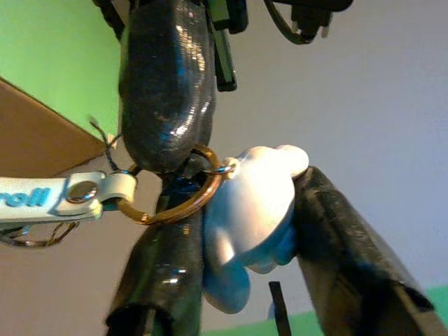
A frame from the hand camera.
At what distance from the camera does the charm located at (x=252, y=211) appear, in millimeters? 71 millimeters.
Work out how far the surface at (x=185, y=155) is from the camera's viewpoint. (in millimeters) 73 millimeters.
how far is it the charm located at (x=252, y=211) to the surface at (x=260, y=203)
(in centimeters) 0.3 centimeters.
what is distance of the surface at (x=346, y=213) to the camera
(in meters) 0.066 meters.
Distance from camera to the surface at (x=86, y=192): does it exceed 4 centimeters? Yes.
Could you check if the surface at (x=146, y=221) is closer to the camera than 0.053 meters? No.
